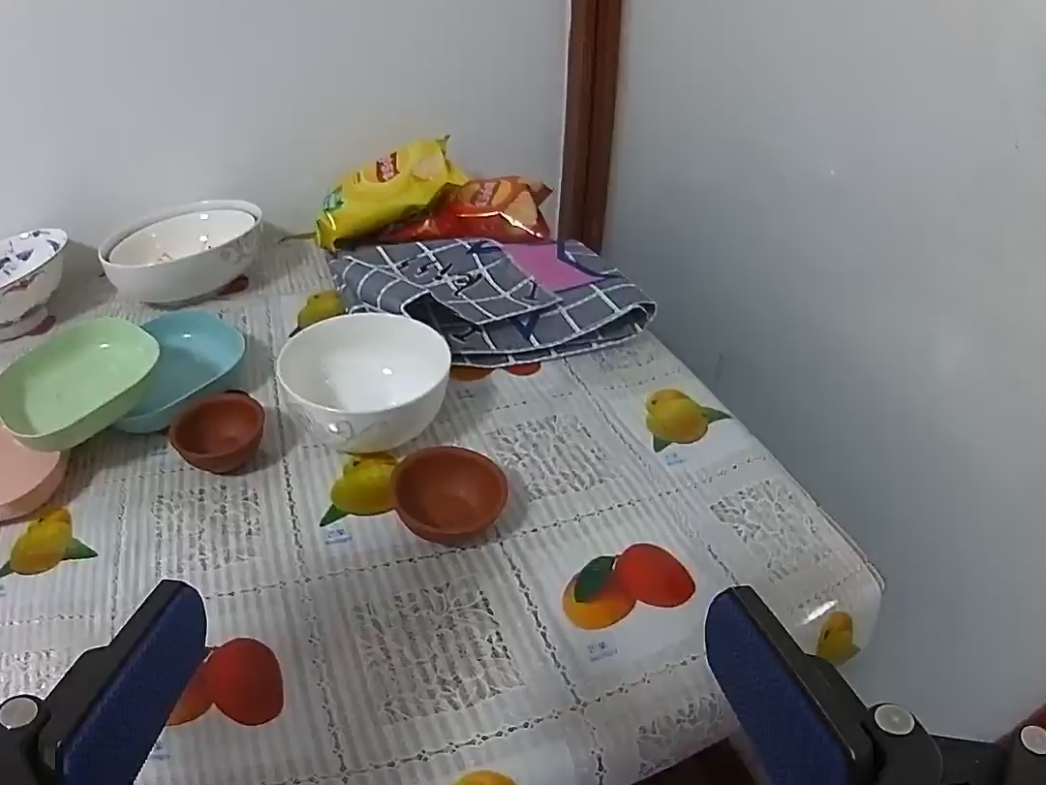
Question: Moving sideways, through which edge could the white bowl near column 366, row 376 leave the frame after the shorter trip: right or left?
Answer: left

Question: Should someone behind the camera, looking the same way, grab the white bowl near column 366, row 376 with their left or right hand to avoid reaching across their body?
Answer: left

